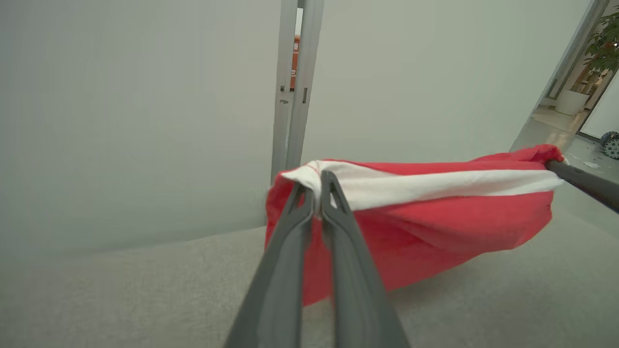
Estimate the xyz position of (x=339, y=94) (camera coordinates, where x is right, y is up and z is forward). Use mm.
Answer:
(71, 161, 529)

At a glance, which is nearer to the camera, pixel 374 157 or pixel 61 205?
pixel 61 205

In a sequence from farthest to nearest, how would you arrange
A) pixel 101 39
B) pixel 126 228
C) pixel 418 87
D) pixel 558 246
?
pixel 418 87, pixel 126 228, pixel 558 246, pixel 101 39

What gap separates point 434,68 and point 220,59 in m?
0.500

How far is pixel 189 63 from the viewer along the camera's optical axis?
401 millimetres

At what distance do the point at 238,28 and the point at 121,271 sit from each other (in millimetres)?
401

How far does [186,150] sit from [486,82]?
0.809m

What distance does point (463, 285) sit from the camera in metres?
0.302

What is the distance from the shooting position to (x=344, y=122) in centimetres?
56.6

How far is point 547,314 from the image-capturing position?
10.81 inches

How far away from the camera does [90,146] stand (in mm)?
408

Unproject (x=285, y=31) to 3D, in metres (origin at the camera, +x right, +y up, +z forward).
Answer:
(-0.042, 0.249, 0.432)

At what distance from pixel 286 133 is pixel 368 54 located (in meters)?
0.247

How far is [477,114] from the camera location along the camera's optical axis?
2.338 feet

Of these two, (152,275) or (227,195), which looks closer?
(152,275)

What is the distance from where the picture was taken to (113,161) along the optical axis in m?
0.433

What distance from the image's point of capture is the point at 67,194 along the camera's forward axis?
1.412 feet

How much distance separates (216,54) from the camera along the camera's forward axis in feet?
1.345

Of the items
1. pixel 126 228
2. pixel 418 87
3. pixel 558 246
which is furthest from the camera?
pixel 418 87

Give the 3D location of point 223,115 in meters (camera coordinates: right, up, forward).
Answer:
(-0.167, 0.100, 0.462)

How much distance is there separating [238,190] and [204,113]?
0.192 metres

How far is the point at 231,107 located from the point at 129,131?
186 millimetres

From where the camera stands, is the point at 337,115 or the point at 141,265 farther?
the point at 337,115
